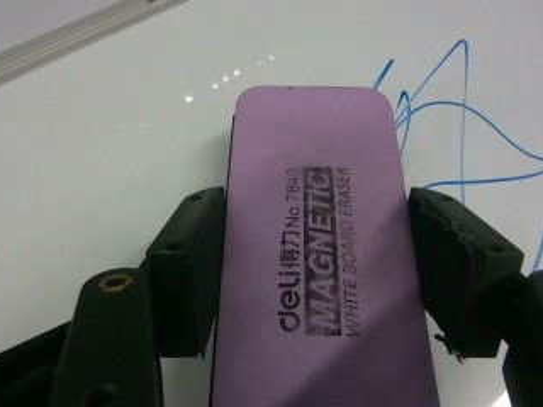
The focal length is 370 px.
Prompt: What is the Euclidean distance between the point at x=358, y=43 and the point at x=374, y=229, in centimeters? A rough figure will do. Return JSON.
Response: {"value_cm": 12}

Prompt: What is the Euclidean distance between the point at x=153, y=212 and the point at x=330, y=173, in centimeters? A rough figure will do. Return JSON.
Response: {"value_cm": 7}

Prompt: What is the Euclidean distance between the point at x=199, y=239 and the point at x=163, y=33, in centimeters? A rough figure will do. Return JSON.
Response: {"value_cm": 14}

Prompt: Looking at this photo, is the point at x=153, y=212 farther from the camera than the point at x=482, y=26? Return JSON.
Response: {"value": false}

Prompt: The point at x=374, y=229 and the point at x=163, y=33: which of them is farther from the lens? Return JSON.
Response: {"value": "point at x=163, y=33"}

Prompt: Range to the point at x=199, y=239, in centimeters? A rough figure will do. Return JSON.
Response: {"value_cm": 7}

